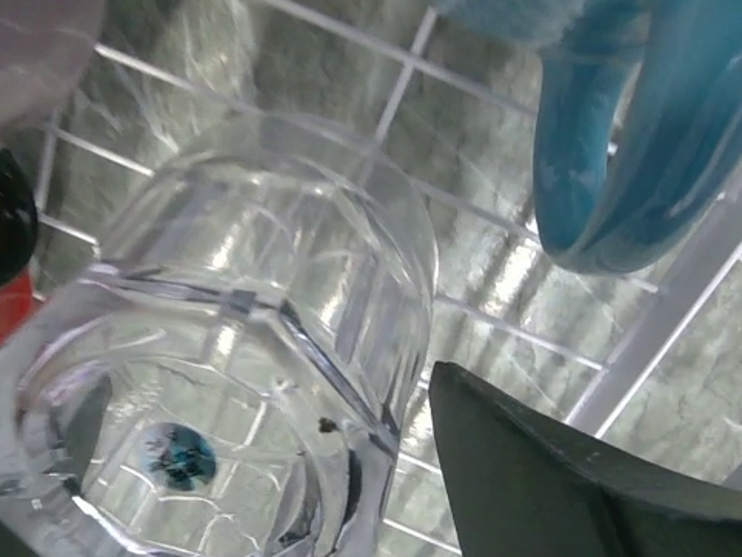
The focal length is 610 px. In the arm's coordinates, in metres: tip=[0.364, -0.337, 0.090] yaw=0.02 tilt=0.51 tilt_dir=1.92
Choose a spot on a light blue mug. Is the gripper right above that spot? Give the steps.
Light blue mug: pixel (681, 0)
Spot straight below the gripper: (307, 271)
Error right in the image: about 0.055 m
Error up in the image: about 0.079 m
Image right, in the arm's axes = (cos(yaw), sin(yaw)) = (cos(0.02), sin(0.02)) = (1.000, 0.020)
Image up, in the arm's axes = (-sin(yaw), cos(yaw)) = (-0.020, 1.000)
Move = error right * image right + error up * image up = 0.055 * (1.000, 0.020) + 0.079 * (-0.020, 1.000) = (0.053, 0.080) m
New position = tip + move = (0.364, -0.337) + (0.053, 0.080) = (0.417, -0.257) m
Length of the move = sqrt(0.053^2 + 0.080^2) = 0.096 m
Lined up (within 0.02 m)? 0.096 >= 0.02, so no
